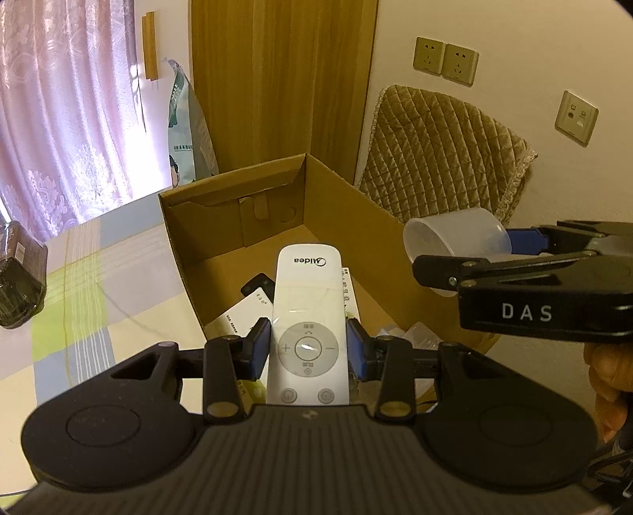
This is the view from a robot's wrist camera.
> Which lies at a shorter distance from the camera: the white Midea remote at <306, 317> or the white card at <245, 312>?
the white Midea remote
> Which lies at a shorter distance from the camera: pixel <516, 151> or the checked tablecloth at <91, 300>?
the checked tablecloth at <91, 300>
> Which lies at a shorter distance from the camera: pixel <94, 135> or the cardboard box at <185, 246>?
the cardboard box at <185, 246>
> Which lies at a shorter distance from the camera: pixel <160, 154> or pixel <399, 206>?
pixel <399, 206>
> Which lies at a shorter distance from the camera: pixel <197, 295> or pixel <151, 212>?
pixel <197, 295>
